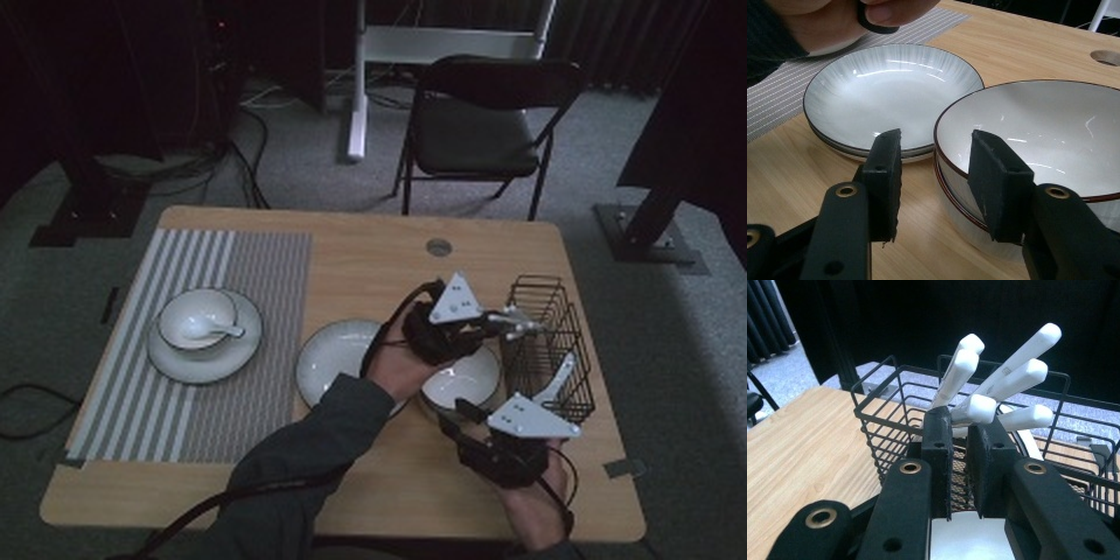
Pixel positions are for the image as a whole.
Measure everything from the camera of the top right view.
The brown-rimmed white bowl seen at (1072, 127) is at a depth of 6.7in.
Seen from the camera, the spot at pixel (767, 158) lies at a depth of 9.2in.
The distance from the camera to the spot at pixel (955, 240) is 7.3in.
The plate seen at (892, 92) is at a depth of 11.6in.
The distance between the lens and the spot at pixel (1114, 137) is 5.3in.
